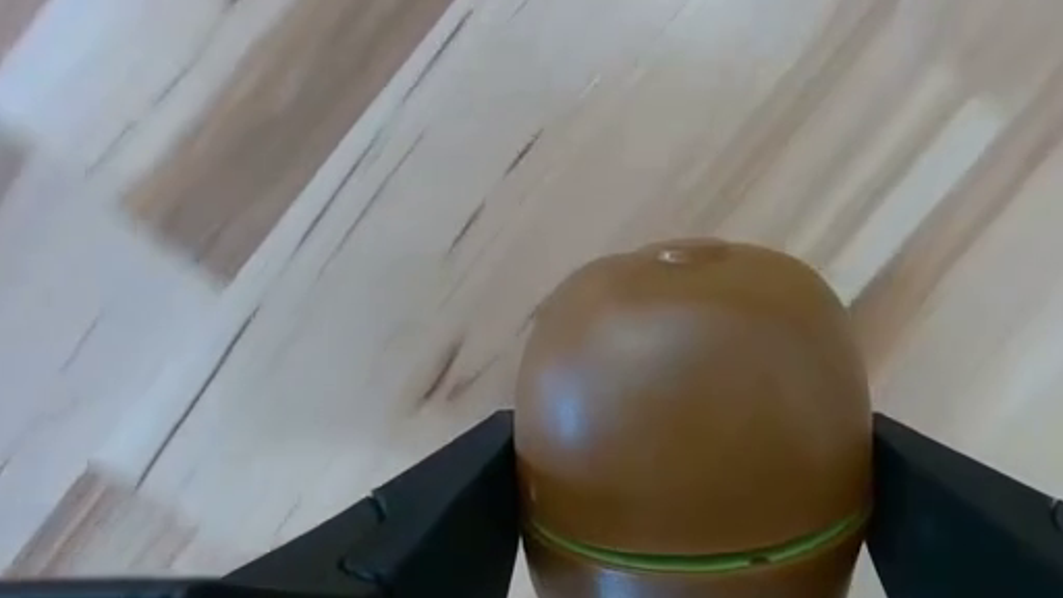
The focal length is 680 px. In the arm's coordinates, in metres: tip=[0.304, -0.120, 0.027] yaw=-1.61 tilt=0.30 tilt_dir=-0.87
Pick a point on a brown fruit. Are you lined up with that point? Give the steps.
Brown fruit: at (692, 464)
Going straight down, the gripper lands at: (685, 452)
Error right in the picture ≈ -0.008 m
Error up in the picture ≈ 0.010 m
Picture right, in the arm's axes = (cos(yaw), sin(yaw)) = (cos(-1.61), sin(-1.61)) = (-0.039, -0.999)
Picture up, in the arm's axes = (-sin(yaw), cos(yaw)) = (0.999, -0.039)
Move = error right × picture right + error up × picture up = -0.008 × (-0.039, -0.999) + 0.010 × (0.999, -0.039) = (0.010, 0.008) m
New position = tip + move = (0.304, -0.120) + (0.010, 0.008) = (0.314, -0.112) m
Length of the move = √(0.010² + 0.008²) = 0.013 m
Lined up (within 0.02 m)? 0.013 < 0.02, so yes
